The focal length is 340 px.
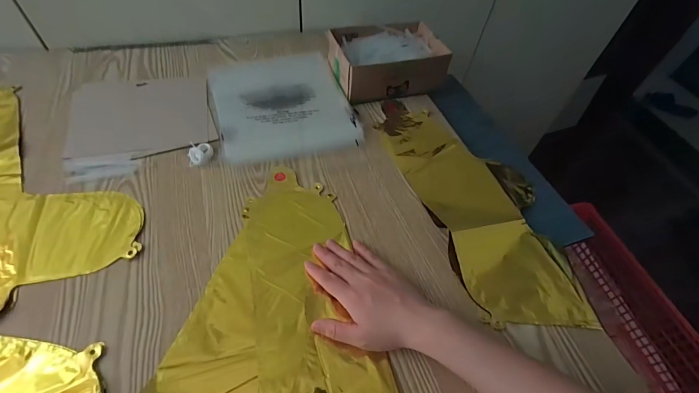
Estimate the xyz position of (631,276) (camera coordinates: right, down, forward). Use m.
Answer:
(0.645, 0.185, 0.793)

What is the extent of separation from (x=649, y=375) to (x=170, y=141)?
109.4 centimetres

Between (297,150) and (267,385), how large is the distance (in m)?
0.320

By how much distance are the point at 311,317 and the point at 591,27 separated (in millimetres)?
1226

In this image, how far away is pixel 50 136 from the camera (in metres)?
0.493

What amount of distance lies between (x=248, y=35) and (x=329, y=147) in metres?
0.373

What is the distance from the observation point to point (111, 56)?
0.628m

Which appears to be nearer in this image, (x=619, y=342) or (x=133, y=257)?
(x=133, y=257)

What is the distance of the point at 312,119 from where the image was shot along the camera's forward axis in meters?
0.555

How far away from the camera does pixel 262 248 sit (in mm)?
413

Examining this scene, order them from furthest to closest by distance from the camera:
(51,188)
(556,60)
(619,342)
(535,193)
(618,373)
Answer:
1. (556,60)
2. (619,342)
3. (535,193)
4. (51,188)
5. (618,373)

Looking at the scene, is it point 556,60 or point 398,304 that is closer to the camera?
point 398,304

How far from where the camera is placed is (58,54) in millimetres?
612

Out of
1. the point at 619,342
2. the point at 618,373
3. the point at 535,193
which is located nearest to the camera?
the point at 618,373

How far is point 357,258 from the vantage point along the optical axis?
39.4cm

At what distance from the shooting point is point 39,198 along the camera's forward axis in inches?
17.05

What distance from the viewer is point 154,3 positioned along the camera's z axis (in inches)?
25.33

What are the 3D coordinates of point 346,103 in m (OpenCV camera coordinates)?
(-0.006, -0.156, 0.580)

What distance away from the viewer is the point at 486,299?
395mm

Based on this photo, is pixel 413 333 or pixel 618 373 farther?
pixel 618 373

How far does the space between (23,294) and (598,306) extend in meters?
1.069

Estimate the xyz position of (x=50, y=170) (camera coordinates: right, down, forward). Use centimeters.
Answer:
(-40.3, -3.5, 45.9)

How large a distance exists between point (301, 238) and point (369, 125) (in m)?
0.237
